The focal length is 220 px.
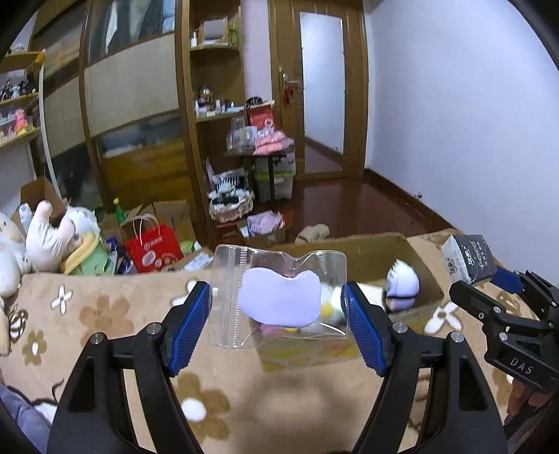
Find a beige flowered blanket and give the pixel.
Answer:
(104, 314)

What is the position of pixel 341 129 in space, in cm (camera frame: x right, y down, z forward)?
(62.7, -94.5, 184.0)

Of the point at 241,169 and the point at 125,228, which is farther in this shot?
the point at 241,169

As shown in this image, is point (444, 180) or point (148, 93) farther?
point (444, 180)

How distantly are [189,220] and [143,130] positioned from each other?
26.12 inches

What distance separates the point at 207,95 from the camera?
1.113 meters

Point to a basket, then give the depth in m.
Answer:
(230, 206), 1.196 m

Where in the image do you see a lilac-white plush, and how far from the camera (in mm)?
[401,286], 246 mm

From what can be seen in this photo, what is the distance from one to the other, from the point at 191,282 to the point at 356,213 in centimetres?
139.0

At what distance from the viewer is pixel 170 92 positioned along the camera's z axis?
902 mm

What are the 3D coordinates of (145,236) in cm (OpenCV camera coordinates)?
(-56.5, 3.4, 81.5)

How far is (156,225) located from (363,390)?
937 mm

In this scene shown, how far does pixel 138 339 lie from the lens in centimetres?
6.2

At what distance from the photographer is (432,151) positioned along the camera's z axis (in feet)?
3.866

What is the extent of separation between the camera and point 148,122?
1037 mm

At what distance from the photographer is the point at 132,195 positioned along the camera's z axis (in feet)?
4.006

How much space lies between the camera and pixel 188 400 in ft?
0.681

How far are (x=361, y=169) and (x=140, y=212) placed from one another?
2.015 metres

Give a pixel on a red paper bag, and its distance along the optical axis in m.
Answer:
(153, 248), 0.827 m

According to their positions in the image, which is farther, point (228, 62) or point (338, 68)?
point (338, 68)

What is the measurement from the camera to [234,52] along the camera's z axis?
1.007 metres

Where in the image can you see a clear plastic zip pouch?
(276, 297)

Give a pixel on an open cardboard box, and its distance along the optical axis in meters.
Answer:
(412, 251), 0.285 meters
